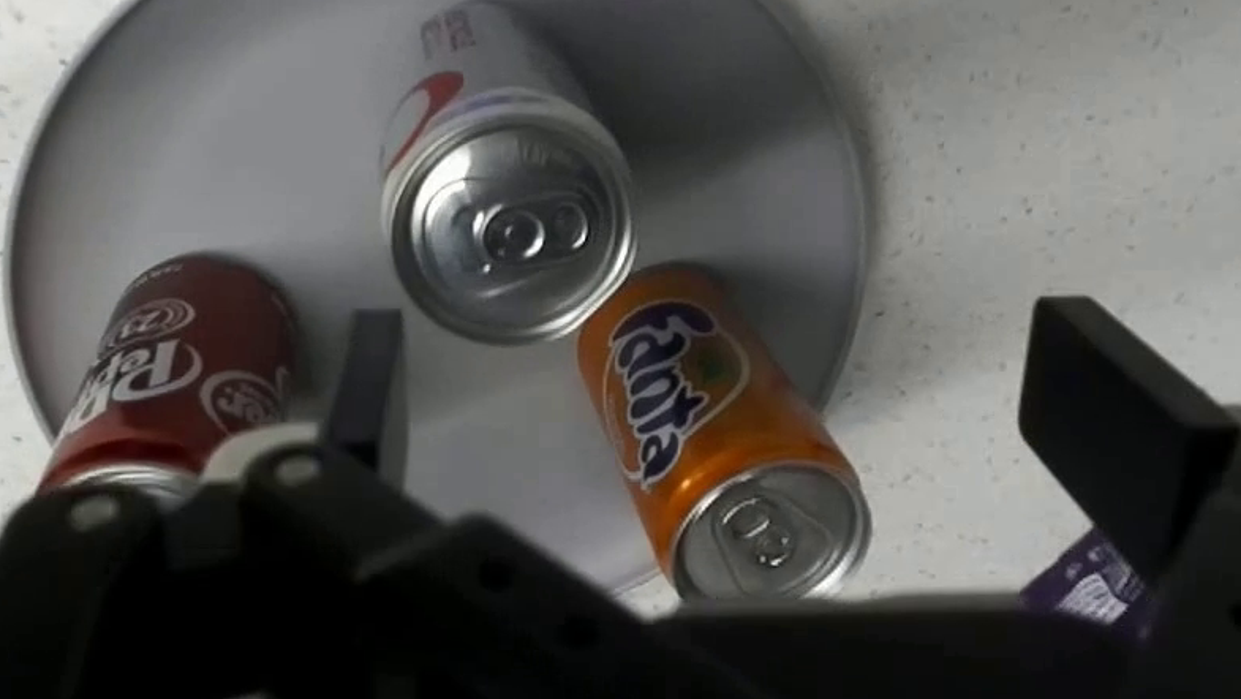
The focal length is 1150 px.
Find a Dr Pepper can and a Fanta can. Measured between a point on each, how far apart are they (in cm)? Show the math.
Dr Pepper can: at (171, 358), depth ~ 29.8 cm
Fanta can: at (704, 405), depth ~ 30.5 cm
Gap across the image ~ 13.9 cm
Depth gap = 30.5 - 29.8 = 0.7 cm
Distance = sqrt(gap across the image**2 + depth gap**2) = sqrt(13.9**2 + 0.7**2) = 13.9 cm
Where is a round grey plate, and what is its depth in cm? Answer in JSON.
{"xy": [218, 122], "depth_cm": 33.7}
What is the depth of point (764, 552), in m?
0.29
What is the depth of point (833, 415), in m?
0.41
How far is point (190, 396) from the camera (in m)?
0.29
